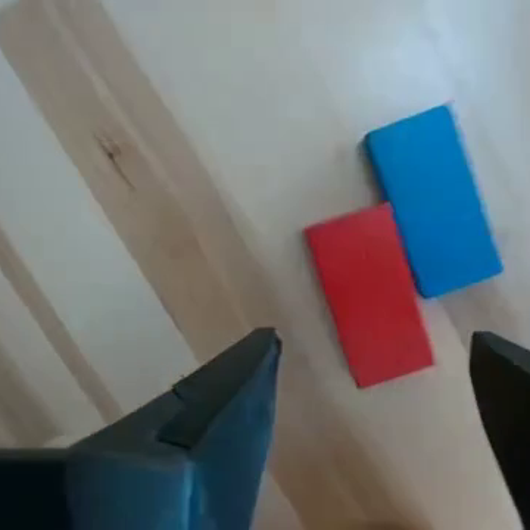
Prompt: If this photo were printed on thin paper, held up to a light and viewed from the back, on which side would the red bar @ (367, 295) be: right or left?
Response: left

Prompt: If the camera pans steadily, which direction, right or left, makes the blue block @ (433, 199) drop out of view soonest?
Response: left

